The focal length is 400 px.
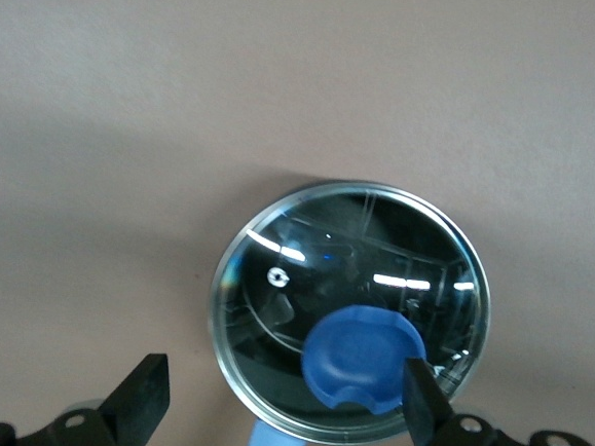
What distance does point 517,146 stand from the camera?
0.304m

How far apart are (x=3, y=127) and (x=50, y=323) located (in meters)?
0.157

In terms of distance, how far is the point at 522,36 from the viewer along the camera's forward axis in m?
0.291

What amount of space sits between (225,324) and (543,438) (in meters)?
0.184

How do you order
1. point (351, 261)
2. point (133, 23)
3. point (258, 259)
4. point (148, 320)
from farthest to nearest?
point (148, 320) > point (133, 23) > point (351, 261) > point (258, 259)

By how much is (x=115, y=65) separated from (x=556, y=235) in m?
0.368

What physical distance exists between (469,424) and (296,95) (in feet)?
0.827

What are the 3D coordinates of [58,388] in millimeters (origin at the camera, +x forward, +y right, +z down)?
(343, -205, 142)

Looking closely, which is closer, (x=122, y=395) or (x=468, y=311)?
(x=122, y=395)

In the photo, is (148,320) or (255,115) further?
(148,320)

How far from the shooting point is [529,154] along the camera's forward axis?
30.5cm

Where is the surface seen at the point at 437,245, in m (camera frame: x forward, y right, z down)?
(0.260, 0.092, 0.015)

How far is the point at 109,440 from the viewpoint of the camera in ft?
0.302

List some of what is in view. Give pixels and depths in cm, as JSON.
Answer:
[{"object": "knob", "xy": [360, 354], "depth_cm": 19.2}, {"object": "lid", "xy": [288, 287], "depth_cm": 25.9}]

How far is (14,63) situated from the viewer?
298 mm

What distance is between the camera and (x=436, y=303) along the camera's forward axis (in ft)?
0.884

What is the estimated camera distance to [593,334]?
330mm

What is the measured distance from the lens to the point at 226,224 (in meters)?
0.317
